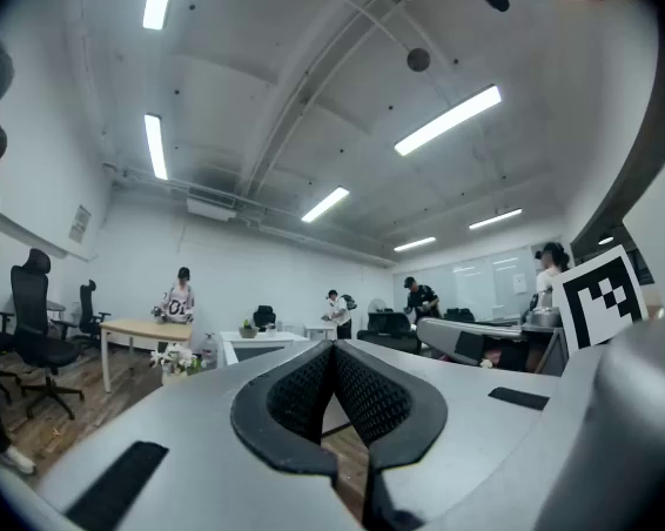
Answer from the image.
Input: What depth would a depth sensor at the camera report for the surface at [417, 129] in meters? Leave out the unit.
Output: 1.48
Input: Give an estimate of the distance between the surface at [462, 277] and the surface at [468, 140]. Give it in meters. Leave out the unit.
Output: 3.89
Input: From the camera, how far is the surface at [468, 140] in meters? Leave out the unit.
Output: 2.25
